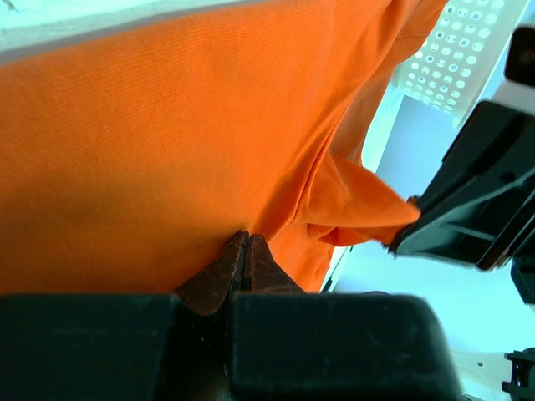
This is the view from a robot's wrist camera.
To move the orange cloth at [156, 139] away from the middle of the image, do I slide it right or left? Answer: left
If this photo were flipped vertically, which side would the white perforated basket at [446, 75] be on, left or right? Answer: right
